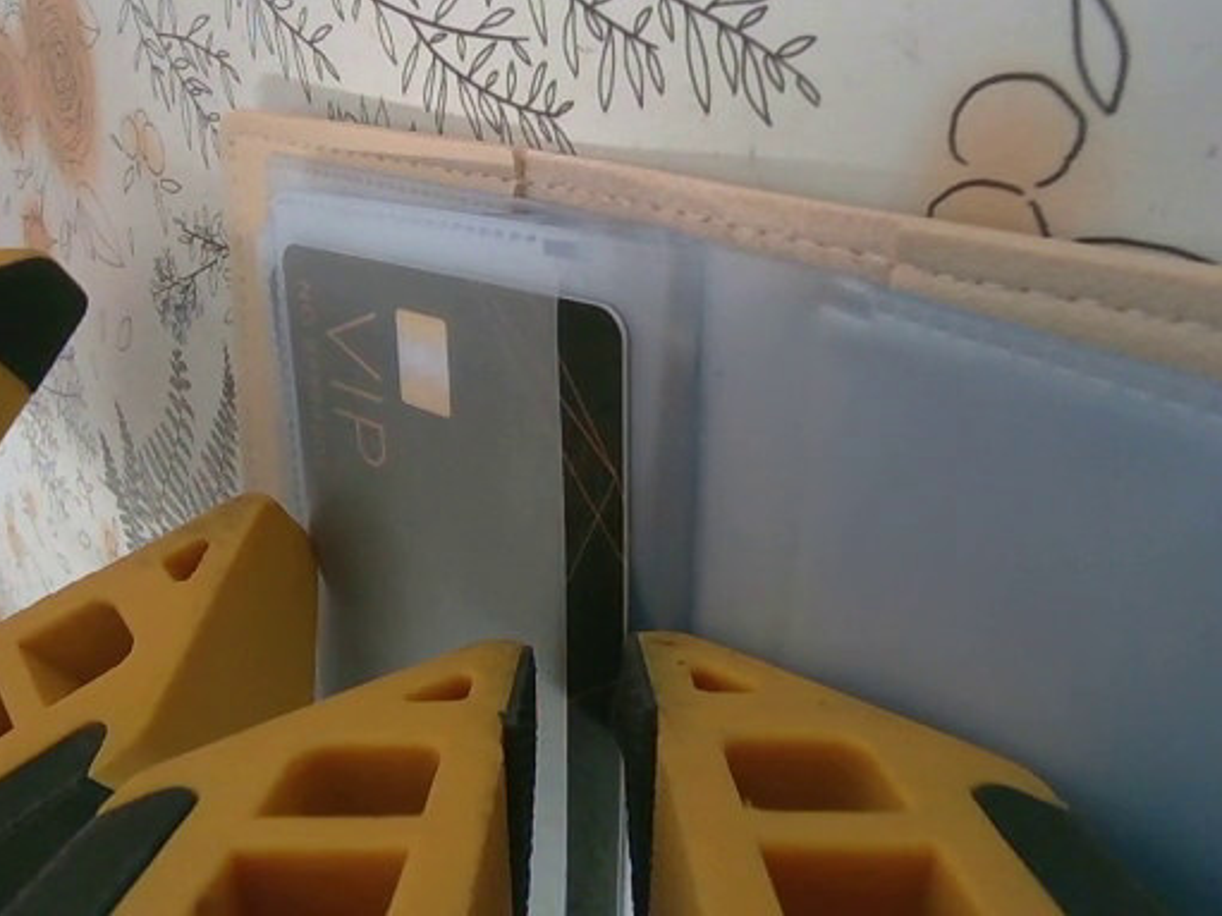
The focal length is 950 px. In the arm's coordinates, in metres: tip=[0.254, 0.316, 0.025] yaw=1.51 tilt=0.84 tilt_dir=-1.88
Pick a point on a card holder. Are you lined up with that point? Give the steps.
Card holder: pixel (996, 484)
Spot straight below the gripper: (625, 658)
Error right in the image ≈ 0.032 m
Error up in the image ≈ 0.029 m
Image right, in the arm's axes = (cos(yaw), sin(yaw)) = (cos(1.51), sin(1.51)) = (0.061, 0.998)
Image up, in the arm's axes = (-sin(yaw), cos(yaw)) = (-0.998, 0.061)
Move = error right * image right + error up * image up = 0.032 * (0.061, 0.998) + 0.029 * (-0.998, 0.061) = (-0.027, 0.034) m
New position = tip + move = (0.254, 0.316) + (-0.027, 0.034) = (0.227, 0.350) m
Distance to move = sqrt((-0.027)^2 + 0.034^2) = 0.043 m
Lined up (within 0.02 m)? 0.043 >= 0.02, so no
